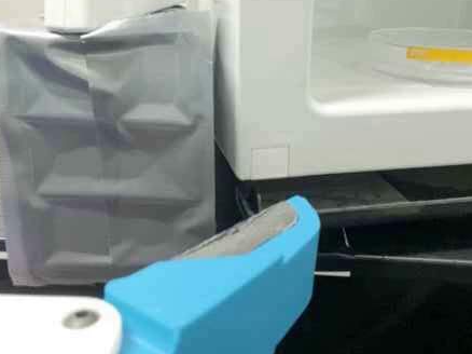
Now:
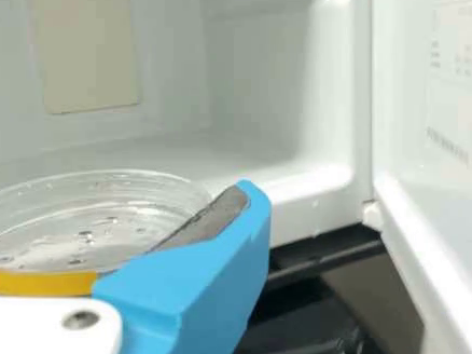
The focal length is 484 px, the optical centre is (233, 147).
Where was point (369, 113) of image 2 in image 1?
out of view
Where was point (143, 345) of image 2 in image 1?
on the gripper
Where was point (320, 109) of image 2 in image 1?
out of view
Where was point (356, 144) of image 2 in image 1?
out of view
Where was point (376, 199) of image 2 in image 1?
out of view
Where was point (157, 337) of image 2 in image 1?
on the gripper
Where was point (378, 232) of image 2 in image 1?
out of view
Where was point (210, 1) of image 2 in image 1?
out of view
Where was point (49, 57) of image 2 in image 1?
out of view
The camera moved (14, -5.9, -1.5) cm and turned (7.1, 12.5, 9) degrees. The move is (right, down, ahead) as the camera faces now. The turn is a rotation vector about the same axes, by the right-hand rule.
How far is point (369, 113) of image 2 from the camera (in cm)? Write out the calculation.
Same point in image 1: out of view, so can't triangulate
Depth: about 35.6 cm
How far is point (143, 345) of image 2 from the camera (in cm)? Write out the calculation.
Same point in image 1: it moves with the camera, so can't triangulate
Depth: about 6.7 cm
